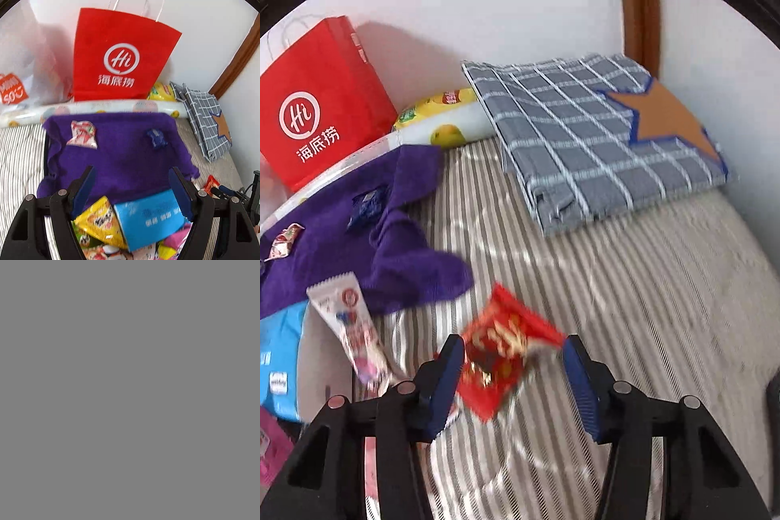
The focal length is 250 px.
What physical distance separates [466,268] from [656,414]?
15.0cm

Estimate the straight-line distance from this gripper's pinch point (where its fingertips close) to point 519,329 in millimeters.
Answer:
13

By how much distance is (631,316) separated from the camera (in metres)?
0.141

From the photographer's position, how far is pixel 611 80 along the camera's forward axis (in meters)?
0.262

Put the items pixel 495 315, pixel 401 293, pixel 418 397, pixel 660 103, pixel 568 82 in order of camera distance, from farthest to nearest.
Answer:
pixel 568 82, pixel 660 103, pixel 401 293, pixel 495 315, pixel 418 397

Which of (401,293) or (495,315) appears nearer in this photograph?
(495,315)

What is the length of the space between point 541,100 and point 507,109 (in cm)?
7.6

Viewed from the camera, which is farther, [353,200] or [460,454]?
[353,200]

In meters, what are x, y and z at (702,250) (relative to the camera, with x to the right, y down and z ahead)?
(0.149, -0.011, 0.160)

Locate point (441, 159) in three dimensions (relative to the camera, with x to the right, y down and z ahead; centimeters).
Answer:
(-9.2, -12.1, 26.5)

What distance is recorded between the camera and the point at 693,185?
0.589 feet

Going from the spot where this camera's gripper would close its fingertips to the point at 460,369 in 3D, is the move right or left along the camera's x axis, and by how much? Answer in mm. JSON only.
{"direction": "left", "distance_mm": 22}

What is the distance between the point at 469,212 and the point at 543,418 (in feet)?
0.577

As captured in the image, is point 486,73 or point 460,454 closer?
point 460,454

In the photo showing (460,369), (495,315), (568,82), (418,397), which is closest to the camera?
(418,397)

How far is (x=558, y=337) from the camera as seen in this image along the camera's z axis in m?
0.115

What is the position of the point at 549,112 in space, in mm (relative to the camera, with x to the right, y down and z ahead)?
(32, -162, 234)

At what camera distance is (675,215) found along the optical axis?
0.182 metres

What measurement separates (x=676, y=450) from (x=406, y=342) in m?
0.165

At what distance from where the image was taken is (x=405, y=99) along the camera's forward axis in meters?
0.341

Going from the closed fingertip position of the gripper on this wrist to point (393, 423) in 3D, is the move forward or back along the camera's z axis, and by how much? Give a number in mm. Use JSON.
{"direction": "back", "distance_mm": 75}

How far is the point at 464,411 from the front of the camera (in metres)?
0.120

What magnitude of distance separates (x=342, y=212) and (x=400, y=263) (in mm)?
189

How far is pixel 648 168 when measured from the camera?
18.3cm

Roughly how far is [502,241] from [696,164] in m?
0.209

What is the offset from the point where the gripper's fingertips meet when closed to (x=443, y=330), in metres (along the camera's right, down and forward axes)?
(-0.048, 0.001, 0.027)

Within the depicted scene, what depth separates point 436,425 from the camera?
2.33 inches
